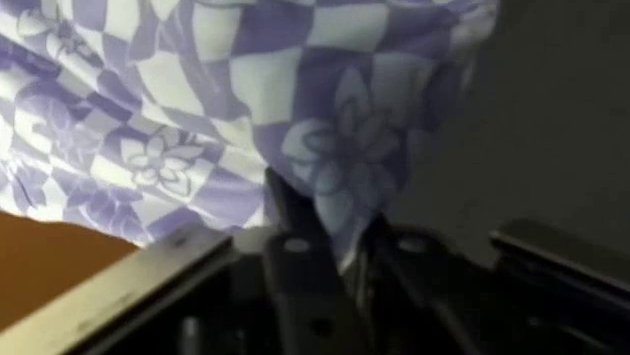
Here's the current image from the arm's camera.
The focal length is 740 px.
Q: Distance of the spot at (570, 116) from the lens? Report lengths in centimeters. Answer in JSON.
A: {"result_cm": 157.8}
Q: Does the spot at (329, 311) appear closer to the camera than the spot at (454, 184) in this picture? Answer in JSON.
A: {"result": true}
Q: What's the distance from my viewpoint to the spot at (629, 276)? Report lengths in centimeters. Answer in JSON.
A: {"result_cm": 12.6}
Q: Guess how far the spot at (177, 295) is from the lens. Report lengths in centimeters. Answer in JSON.
A: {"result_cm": 11.2}
